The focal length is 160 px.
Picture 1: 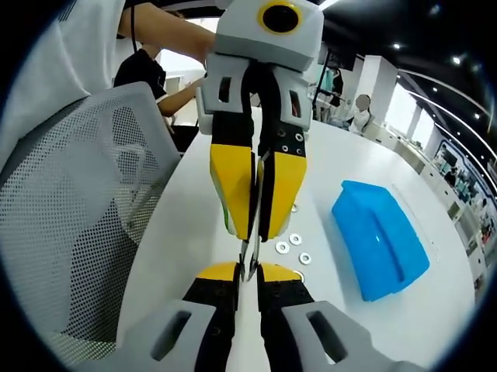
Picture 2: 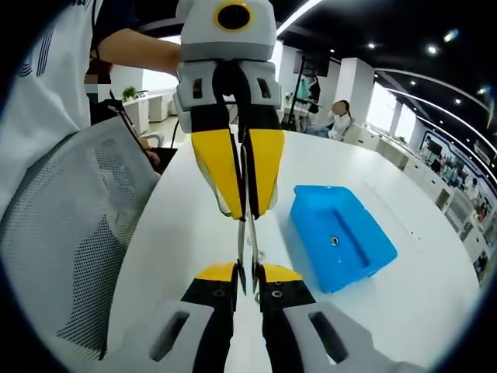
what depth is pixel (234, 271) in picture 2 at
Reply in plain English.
About 4 inches.

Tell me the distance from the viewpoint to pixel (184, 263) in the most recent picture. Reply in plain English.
Pixel (184, 263) in the most recent picture sits about 7 inches away.

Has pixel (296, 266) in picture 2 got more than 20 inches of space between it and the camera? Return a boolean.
False

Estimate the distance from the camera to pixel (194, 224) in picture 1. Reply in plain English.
Maybe 7 inches.

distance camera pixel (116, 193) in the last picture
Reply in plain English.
About 8 inches from the camera.

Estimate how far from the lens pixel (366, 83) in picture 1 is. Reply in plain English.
Approximately 103 inches.

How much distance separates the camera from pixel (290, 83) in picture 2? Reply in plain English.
132 inches or so.

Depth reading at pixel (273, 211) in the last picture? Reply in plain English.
Depth: 11 inches.

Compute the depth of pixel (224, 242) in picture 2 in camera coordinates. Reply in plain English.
Around 8 inches.

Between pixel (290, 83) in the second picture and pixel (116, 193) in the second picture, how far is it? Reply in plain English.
roughly 168 inches

